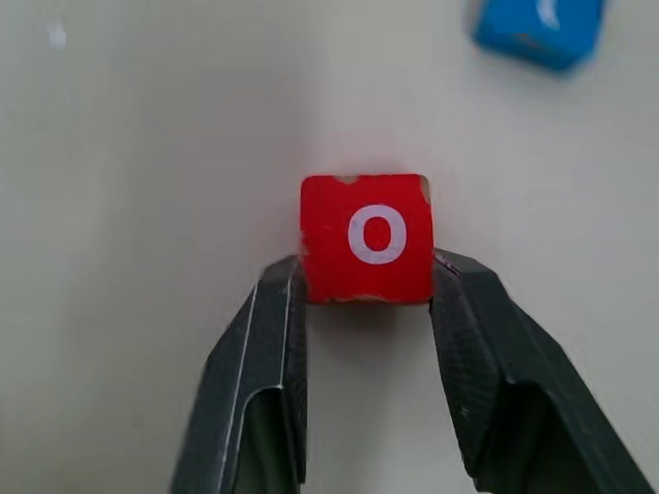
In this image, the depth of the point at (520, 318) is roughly 3 inches.
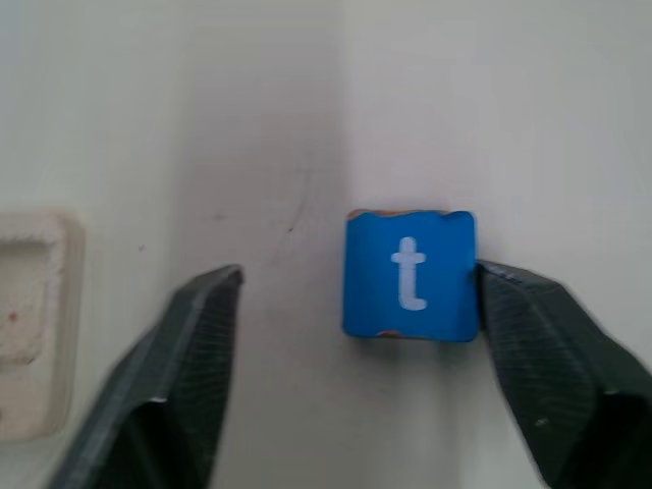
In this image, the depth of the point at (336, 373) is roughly 4 inches.
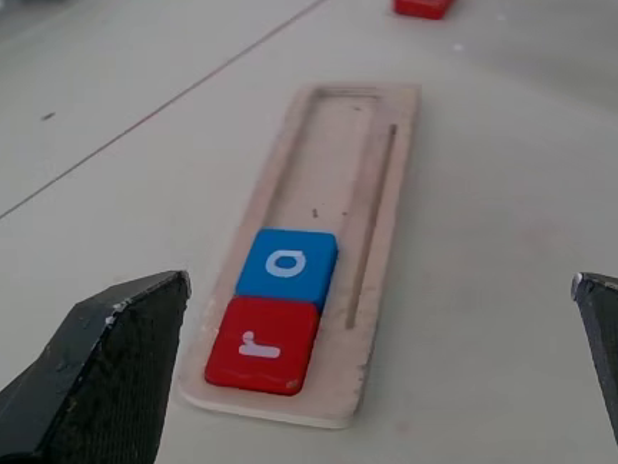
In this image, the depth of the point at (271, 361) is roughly 6 inches.
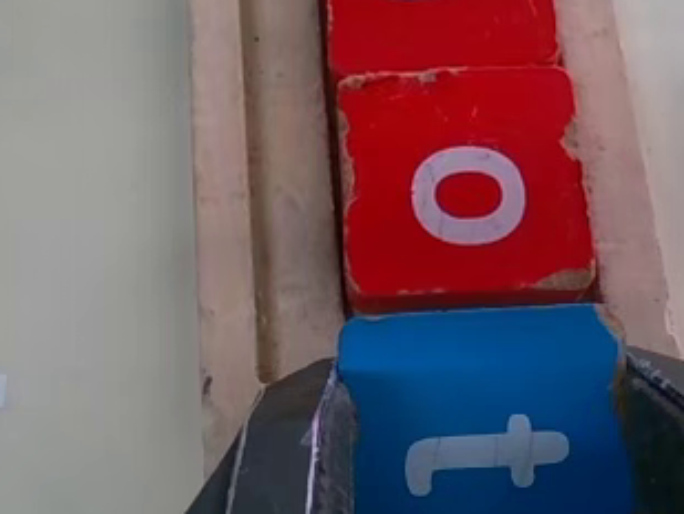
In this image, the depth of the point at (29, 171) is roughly 5 inches.
